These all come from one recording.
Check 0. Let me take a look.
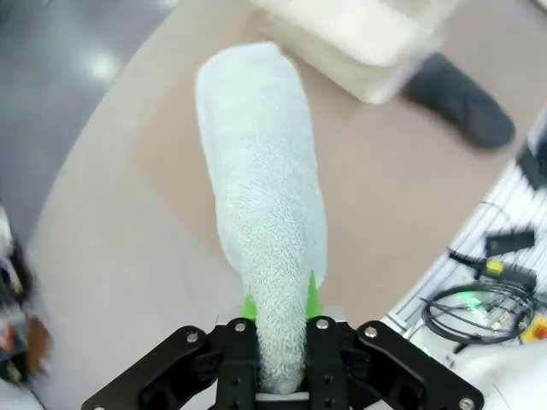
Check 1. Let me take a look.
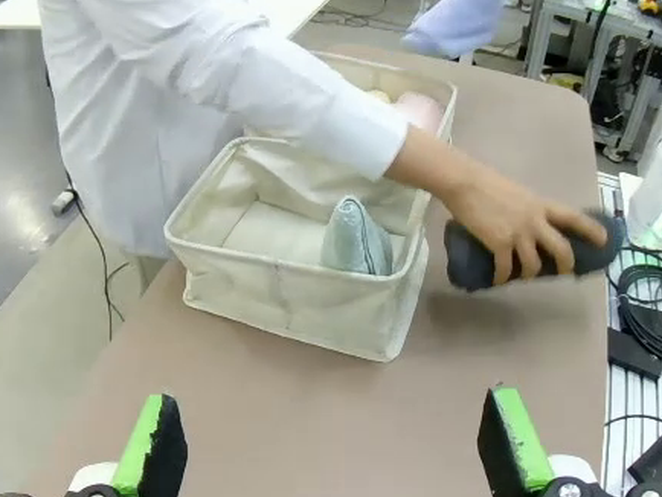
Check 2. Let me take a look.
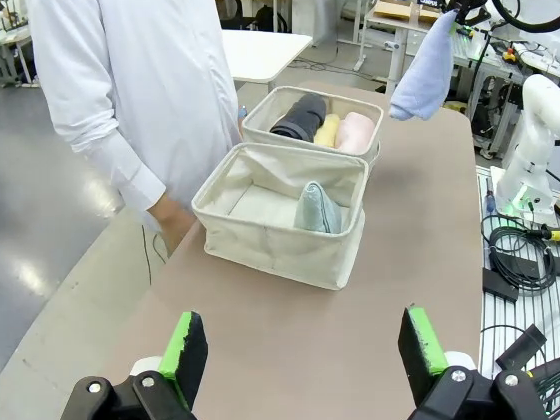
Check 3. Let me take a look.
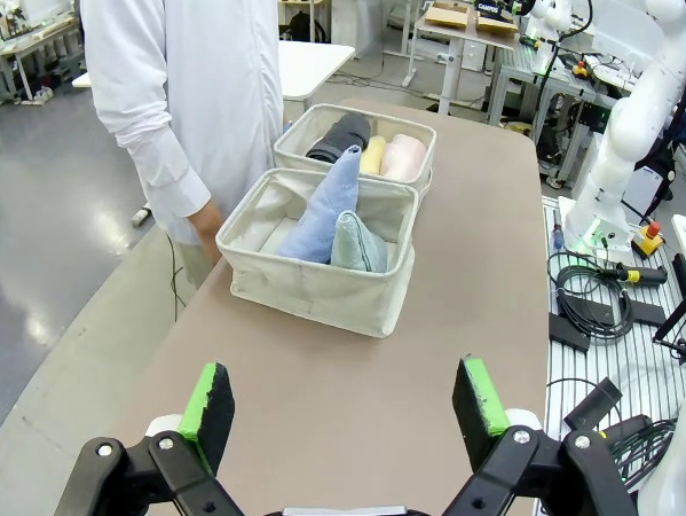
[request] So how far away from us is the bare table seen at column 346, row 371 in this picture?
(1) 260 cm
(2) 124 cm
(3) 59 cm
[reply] 3
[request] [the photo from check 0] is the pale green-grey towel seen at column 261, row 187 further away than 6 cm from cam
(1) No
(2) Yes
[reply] 2
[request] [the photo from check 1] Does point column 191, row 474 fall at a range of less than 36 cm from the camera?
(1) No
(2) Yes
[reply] 1
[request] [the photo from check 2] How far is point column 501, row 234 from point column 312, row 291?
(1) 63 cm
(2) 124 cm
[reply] 1
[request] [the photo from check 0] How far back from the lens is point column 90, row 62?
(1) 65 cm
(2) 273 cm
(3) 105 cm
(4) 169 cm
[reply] 4
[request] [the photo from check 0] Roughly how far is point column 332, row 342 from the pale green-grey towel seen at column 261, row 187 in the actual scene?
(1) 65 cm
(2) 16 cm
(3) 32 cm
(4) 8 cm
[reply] 4
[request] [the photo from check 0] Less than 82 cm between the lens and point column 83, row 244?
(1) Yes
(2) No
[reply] 2
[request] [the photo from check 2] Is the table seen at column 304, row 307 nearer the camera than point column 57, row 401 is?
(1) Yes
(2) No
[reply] 1
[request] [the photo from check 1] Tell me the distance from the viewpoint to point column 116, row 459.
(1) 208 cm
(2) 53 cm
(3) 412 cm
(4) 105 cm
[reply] 2
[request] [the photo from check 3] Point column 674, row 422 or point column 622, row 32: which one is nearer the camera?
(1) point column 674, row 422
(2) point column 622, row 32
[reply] 1
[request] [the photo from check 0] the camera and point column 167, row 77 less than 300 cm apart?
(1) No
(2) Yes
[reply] 2
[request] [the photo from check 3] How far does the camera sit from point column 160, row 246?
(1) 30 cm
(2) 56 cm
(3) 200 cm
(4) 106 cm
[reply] 3
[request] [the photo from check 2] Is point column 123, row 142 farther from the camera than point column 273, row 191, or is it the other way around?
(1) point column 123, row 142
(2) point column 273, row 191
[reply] 2
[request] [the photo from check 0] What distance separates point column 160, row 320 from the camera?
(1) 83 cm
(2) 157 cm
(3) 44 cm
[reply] 2
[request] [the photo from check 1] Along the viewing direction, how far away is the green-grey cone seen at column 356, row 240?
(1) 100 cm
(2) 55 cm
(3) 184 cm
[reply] 2
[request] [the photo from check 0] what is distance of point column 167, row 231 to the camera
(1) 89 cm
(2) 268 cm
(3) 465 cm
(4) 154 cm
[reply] 4
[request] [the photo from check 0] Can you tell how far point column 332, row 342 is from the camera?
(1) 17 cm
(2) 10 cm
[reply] 2
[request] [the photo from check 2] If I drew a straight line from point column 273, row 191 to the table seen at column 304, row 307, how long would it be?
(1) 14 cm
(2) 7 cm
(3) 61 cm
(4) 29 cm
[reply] 4
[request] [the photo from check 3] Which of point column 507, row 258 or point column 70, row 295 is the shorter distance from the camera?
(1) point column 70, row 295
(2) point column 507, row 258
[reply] 2
